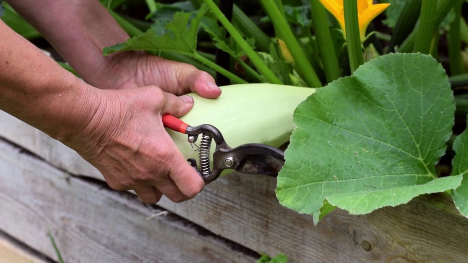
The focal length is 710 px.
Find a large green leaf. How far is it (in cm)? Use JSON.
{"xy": [370, 139], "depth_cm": 60.0}
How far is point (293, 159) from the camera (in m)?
0.59
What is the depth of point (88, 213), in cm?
95.5
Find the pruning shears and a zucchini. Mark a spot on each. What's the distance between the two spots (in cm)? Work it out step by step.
Pruning shears: pixel (225, 153), depth: about 62.7 cm
Zucchini: pixel (245, 115), depth: about 66.7 cm
Offset in the image plane: about 3.9 cm
Depth offset = 66.7 - 62.7 = 4.0 cm
Total distance = sqrt(offset in the image plane^2 + depth offset^2) = sqrt(3.9^2 + 4.0^2) = 5.6 cm
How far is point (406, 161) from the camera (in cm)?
59.7
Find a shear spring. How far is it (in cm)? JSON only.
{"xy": [205, 155], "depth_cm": 62.8}
